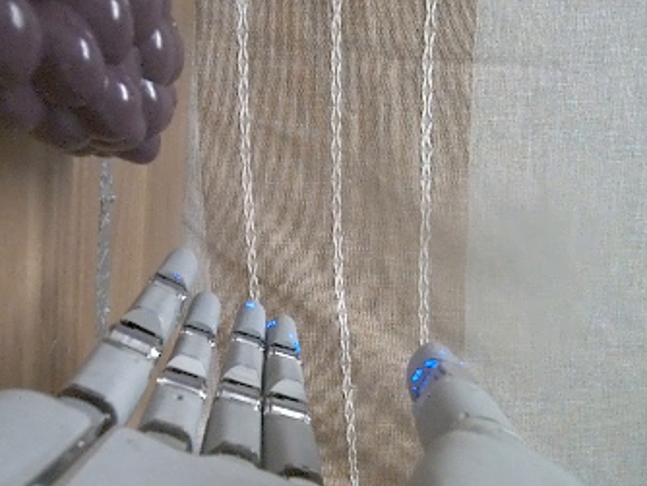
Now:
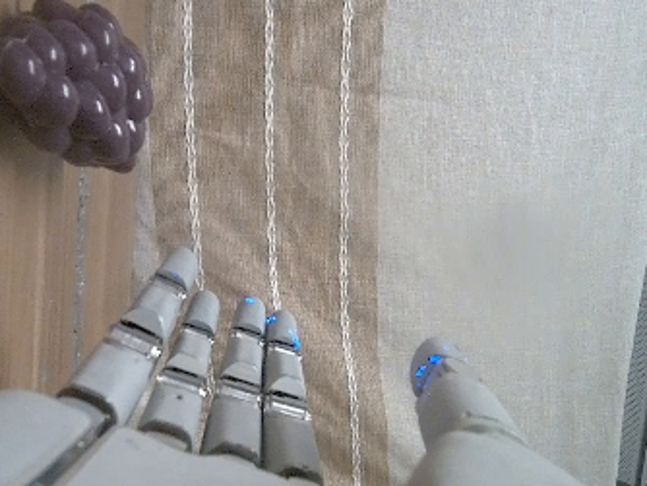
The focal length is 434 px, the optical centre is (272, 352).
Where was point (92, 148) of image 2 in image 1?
[79, 120]
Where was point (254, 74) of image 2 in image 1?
[319, 49]
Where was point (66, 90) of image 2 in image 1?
[17, 14]
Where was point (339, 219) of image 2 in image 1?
[420, 216]
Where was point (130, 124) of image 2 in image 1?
[148, 88]
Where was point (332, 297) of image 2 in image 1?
[409, 309]
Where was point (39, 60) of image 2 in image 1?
out of view
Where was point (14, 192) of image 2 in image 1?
out of view
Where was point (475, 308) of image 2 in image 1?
[590, 321]
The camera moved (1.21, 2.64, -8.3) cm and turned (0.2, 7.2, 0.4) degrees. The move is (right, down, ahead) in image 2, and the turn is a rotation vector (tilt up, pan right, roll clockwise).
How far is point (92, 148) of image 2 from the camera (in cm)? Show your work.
Match in image 1: (79, 120)
Lens distortion: small, but non-square pixels can throw off triangulation
Depth ≈ 20.4 cm
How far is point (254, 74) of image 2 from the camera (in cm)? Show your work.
Match in image 1: (319, 49)
Lens distortion: small, but non-square pixels can throw off triangulation
Depth ≈ 57.6 cm
